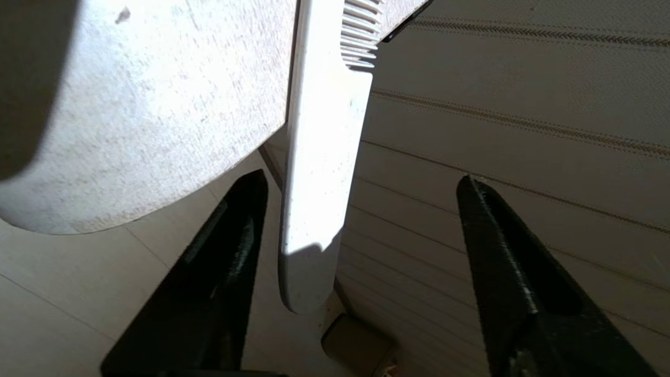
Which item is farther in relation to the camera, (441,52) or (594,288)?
(594,288)

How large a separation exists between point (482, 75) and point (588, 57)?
0.389ft

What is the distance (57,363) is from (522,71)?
106.6 cm

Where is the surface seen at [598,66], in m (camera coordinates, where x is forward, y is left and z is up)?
(0.414, -0.270, 0.125)

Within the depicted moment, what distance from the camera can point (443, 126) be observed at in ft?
2.016

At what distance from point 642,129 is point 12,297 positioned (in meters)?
1.050

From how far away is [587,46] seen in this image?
0.407 metres

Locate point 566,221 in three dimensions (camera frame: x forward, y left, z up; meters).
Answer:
(0.597, -0.345, -0.050)

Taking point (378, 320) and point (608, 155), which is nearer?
point (608, 155)

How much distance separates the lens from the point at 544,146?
525 mm

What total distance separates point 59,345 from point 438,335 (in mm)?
1084

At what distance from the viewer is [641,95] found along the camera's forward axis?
0.407 meters

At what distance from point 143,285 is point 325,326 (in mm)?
981

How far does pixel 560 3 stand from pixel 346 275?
4.070 ft

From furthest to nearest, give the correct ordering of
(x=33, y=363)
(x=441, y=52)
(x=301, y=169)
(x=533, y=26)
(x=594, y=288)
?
(x=33, y=363) > (x=594, y=288) > (x=441, y=52) > (x=533, y=26) > (x=301, y=169)

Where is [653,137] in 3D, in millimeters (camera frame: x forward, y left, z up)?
(430, -340, 54)

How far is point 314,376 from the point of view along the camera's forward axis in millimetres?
1864

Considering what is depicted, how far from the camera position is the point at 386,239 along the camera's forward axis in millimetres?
1038

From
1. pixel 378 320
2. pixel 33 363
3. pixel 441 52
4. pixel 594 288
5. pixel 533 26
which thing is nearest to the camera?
pixel 533 26

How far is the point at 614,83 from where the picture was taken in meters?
0.416

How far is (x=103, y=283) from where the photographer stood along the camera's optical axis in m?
0.897

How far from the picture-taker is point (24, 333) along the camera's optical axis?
0.796m

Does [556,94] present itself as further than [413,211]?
No
